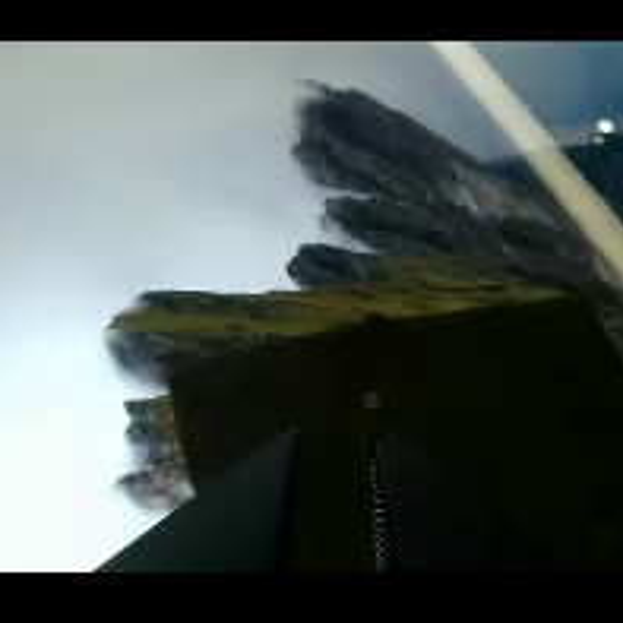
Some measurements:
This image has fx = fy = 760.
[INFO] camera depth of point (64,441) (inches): 18
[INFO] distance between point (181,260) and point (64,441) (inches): 6
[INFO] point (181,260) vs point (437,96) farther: point (437,96)
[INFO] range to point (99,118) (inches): 24
